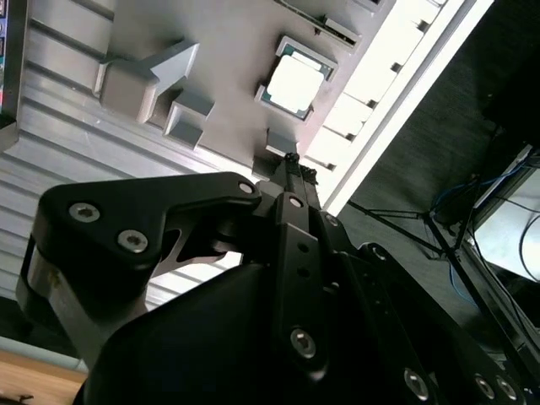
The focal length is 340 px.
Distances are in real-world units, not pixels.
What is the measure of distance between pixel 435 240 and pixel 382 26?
127.9 centimetres

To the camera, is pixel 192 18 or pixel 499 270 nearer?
pixel 192 18

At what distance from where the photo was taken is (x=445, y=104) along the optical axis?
115.2 cm

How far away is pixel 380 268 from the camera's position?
111mm

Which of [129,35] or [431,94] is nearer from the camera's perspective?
[129,35]

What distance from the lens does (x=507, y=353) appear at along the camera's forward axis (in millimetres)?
790

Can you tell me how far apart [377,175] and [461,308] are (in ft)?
3.040

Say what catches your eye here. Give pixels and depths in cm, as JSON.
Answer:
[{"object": "cpu", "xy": [295, 83], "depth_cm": 30.8}]

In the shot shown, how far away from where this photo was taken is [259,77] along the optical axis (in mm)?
322

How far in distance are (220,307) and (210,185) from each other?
0.045 metres

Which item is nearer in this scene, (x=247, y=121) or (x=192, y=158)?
(x=247, y=121)

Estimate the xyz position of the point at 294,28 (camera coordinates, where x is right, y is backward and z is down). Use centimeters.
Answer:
(2.3, -29.8, -15.4)

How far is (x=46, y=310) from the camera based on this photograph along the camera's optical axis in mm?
84

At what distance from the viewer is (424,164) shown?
1278mm

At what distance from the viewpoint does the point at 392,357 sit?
68 millimetres

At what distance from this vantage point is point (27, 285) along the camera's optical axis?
0.084m

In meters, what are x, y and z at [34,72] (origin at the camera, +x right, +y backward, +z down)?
(-0.235, -0.332, -0.129)

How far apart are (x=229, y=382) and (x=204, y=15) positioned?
31.3cm
